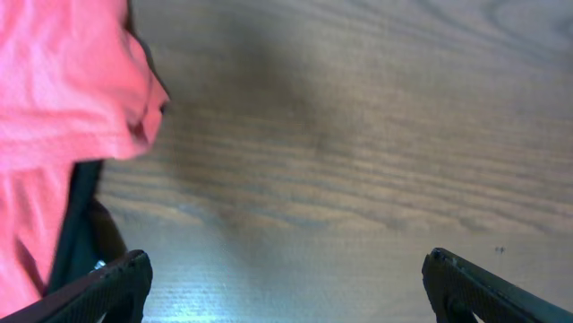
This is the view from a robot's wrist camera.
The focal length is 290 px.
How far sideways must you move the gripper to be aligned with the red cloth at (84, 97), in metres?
Left by 0.14 metres
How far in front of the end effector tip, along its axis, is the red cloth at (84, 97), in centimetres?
~13 centimetres
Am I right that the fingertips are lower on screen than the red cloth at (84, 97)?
Yes
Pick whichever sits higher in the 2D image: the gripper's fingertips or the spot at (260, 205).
The spot at (260, 205)
